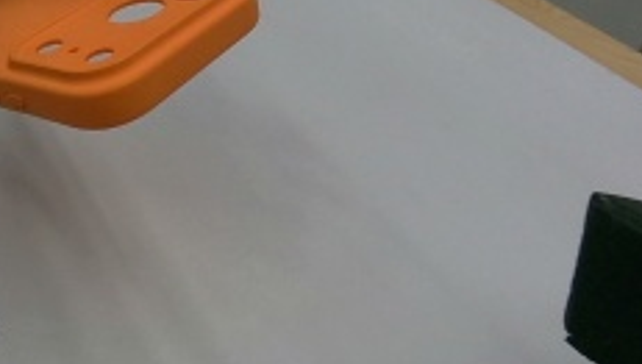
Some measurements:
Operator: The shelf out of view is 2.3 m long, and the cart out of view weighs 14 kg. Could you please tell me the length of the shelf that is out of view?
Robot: The shelf is 2.3 m long.
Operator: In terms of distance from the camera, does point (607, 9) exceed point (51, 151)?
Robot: Yes.
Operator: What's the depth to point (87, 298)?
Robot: 0.222 meters.
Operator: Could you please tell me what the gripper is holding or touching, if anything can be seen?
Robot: No clear grasp is visible.
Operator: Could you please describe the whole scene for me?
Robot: A plain, pale grey-white surface fills most of the view, with a light wooden edge at the top right. An orange object with a rounded corner and several holes reaches in at the top left, and a dark, nearly black object is partly visible at the right edge.
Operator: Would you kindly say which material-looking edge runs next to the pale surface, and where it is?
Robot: A light wooden edge runs next to the pale surface at the top right.
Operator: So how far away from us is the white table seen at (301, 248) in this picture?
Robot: 0.266 meters.
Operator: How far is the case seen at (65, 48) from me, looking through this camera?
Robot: 0.153 meters.
